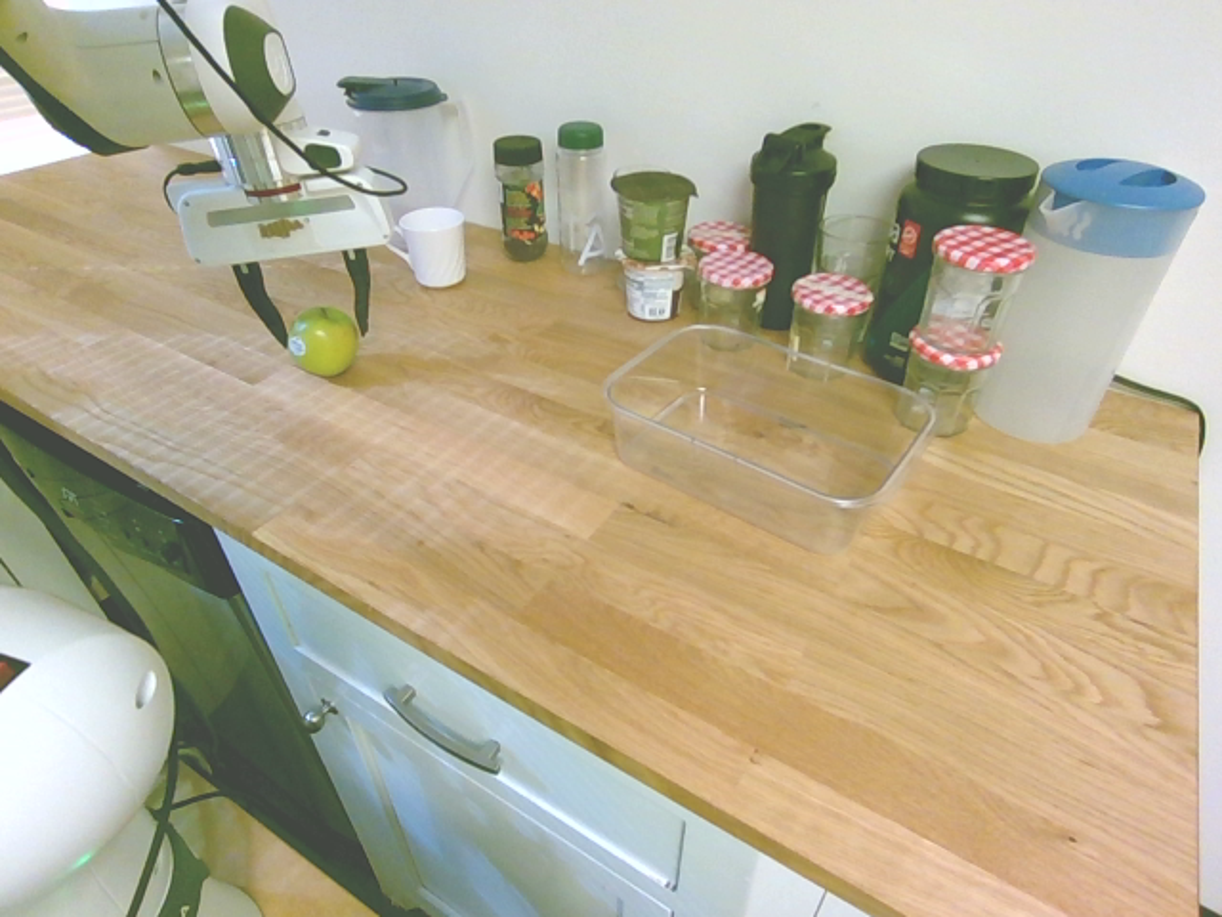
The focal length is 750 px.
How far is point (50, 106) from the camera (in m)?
0.550
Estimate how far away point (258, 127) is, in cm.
61.1
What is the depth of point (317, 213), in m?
0.736
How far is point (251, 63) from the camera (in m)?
0.572
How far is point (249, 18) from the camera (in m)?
0.577
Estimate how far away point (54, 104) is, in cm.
54.9
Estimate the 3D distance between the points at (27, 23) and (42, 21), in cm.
2.4
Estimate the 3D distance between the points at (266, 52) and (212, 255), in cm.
23.3
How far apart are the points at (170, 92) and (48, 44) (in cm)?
7.6
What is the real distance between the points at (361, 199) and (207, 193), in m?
0.143
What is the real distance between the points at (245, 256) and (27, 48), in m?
0.267
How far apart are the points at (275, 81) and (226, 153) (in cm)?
11.8
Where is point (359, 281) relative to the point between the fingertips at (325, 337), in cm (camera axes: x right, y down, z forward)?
5.1, -5.2, -3.9
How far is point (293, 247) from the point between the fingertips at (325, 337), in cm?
10.7
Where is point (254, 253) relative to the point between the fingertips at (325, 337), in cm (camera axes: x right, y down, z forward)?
-4.2, -7.2, -7.5
